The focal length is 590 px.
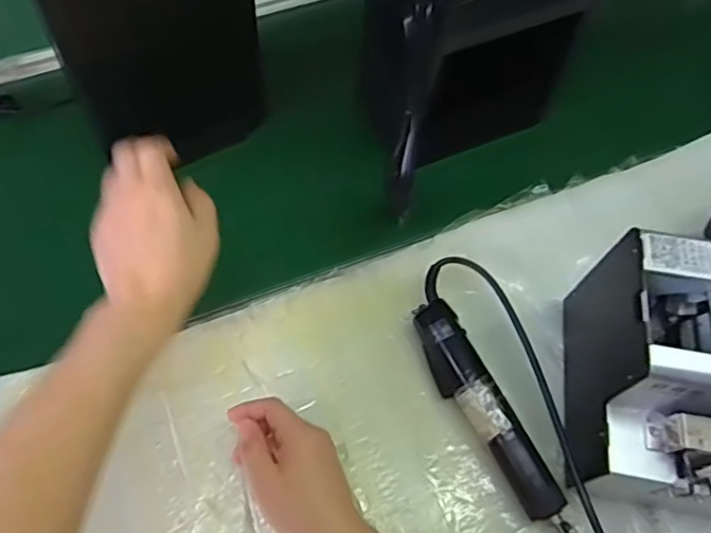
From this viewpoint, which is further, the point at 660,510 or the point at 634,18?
the point at 634,18

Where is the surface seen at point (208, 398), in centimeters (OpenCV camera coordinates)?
(-13.4, 12.0, 52.0)

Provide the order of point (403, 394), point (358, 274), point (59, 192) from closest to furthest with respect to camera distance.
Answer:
point (403, 394)
point (358, 274)
point (59, 192)

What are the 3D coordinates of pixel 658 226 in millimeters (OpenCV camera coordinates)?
(333, -43, 695)

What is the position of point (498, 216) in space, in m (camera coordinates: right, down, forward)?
(0.147, -0.051, 0.637)

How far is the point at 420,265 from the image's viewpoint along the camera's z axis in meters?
0.611

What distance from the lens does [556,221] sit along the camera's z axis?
668 mm

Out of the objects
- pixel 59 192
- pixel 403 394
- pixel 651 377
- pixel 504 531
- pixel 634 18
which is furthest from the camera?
pixel 634 18

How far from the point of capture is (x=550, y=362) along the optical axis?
577 millimetres

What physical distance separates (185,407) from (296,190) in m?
0.363

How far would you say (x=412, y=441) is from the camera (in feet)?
1.720

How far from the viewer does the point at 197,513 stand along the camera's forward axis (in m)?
0.475

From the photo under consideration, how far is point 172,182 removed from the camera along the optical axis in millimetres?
415

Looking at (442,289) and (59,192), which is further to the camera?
(59,192)

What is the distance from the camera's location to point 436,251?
622mm

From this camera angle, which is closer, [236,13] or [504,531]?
[504,531]

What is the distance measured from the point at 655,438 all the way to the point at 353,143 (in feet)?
1.498

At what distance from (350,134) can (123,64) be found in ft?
0.969

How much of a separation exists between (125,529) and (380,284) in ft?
1.047

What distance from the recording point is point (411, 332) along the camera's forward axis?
22.35 inches

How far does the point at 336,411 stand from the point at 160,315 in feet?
0.680

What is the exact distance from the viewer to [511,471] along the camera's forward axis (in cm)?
50.1

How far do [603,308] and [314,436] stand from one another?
26.4 centimetres
